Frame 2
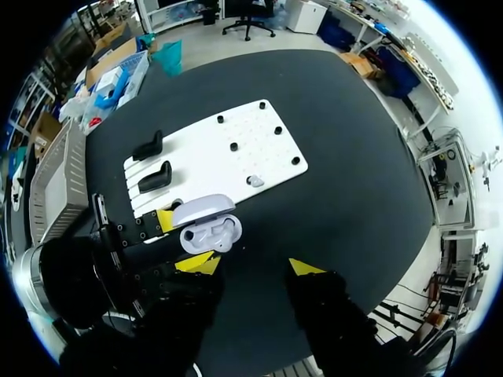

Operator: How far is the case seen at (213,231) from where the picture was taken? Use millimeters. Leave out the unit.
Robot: 120
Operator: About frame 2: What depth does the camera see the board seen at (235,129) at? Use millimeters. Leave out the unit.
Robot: 262
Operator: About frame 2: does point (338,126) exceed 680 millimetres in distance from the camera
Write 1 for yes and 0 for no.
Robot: 0
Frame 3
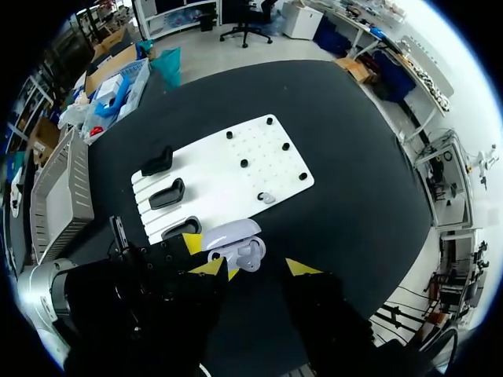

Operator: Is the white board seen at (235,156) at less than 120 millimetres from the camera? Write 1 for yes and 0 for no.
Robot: 0
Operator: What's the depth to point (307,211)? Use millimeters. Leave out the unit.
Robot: 273
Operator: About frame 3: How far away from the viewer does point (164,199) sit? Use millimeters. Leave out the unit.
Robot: 218
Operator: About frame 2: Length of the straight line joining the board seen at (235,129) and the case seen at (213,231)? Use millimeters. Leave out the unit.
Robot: 199
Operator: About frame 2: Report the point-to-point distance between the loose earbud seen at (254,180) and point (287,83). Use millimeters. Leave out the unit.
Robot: 258
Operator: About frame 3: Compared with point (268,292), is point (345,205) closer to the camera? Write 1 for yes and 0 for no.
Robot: 0
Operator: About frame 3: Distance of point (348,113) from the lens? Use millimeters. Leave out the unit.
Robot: 337
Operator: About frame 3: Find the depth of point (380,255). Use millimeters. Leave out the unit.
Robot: 273
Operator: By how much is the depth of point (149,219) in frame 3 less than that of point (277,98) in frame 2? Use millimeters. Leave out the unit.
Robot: 56
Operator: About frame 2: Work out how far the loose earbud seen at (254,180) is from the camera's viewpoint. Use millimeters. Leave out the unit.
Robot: 217
